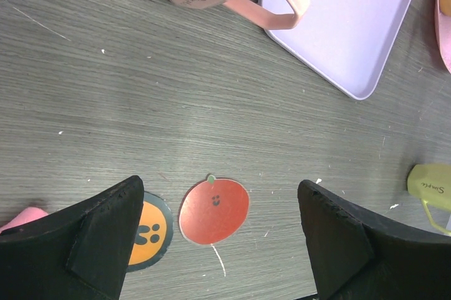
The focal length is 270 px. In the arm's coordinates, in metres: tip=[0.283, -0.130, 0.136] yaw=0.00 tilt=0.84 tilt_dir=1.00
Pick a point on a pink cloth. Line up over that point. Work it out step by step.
Pink cloth: at (29, 212)
Where the gripper would land: (153, 149)
Gap right in the picture: about -0.100 m
Gap up in the picture: about -0.037 m
Picture right, in the arm's axes = (cos(yaw), sin(yaw)) = (cos(0.00), sin(0.00)) = (1.000, 0.000)
Picture up, in the arm's axes = (-sin(yaw), cos(yaw)) = (0.000, 1.000)
Move = gap right * picture right + gap up * picture up = -0.100 * (1.000, 0.000) + (-0.037) * (0.000, 1.000) = (-0.100, -0.037) m
New position = tip + move = (0.283, -0.130) + (-0.100, -0.037) = (0.183, -0.167) m
Length of the move = sqrt((-0.100)^2 + (-0.037)^2) = 0.107 m
Lined up already (within 0.02 m)? 0.107 >= 0.02, so no
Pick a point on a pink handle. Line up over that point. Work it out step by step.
Pink handle: at (265, 19)
Where the gripper would land: (153, 149)
Gap right in the picture: about 0.073 m
Gap up in the picture: about 0.108 m
Picture right, in the arm's axes = (cos(yaw), sin(yaw)) = (cos(0.00), sin(0.00)) = (1.000, 0.000)
Picture up, in the arm's axes = (-sin(yaw), cos(yaw)) = (0.000, 1.000)
Move = gap right * picture right + gap up * picture up = 0.073 * (1.000, 0.000) + 0.108 * (0.000, 1.000) = (0.073, 0.108) m
New position = tip + move = (0.283, -0.130) + (0.073, 0.108) = (0.356, -0.022) m
Length of the move = sqrt(0.073^2 + 0.108^2) = 0.130 m
Lined up already (within 0.02 m)? 0.130 >= 0.02, so no
